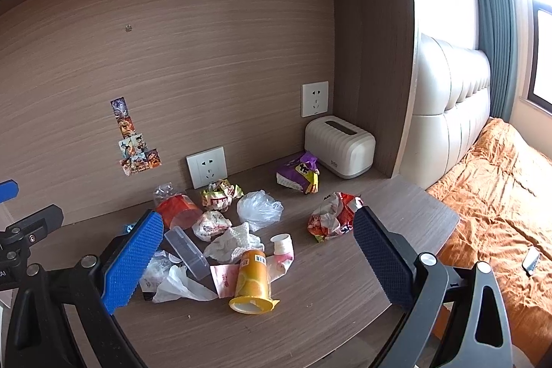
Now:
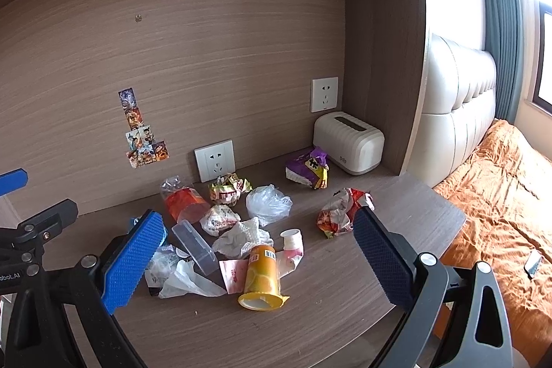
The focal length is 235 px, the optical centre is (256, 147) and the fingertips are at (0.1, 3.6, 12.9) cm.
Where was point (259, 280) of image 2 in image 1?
[249, 284]
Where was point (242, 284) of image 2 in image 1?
[232, 288]
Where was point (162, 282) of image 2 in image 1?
[156, 287]
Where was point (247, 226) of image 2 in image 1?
[237, 231]
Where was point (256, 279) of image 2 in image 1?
[246, 283]
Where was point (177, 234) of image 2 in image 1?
[170, 240]
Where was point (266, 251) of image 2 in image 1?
[256, 256]
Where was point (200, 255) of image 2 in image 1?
[192, 260]
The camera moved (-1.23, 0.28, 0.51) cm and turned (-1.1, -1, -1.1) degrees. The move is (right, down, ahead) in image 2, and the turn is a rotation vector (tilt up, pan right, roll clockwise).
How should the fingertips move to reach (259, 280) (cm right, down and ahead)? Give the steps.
Match in image 1: (249, 284)
Lens distortion: too large to triangulate
Depth by eye ≈ 26.1 cm
Right of the camera ≈ 0.4 cm
Down from the camera ≈ 16.7 cm
From the fingertips = (right, down, depth) − fingertips = (0.4, 16.7, 26.1) − (0.1, 3.6, 12.9) = (0.3, 13.1, 13.2) cm
Between the fingers? no
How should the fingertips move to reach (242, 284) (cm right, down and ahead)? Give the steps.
Match in image 1: (232, 288)
Lens distortion: too large to triangulate
Depth by eye ≈ 28.1 cm
Right of the camera ≈ -2.0 cm
Down from the camera ≈ 18.7 cm
From the fingertips = (right, down, depth) − fingertips = (-2.0, 18.7, 28.1) − (0.1, 3.6, 12.9) = (-2.1, 15.1, 15.2) cm
Between the fingers? no
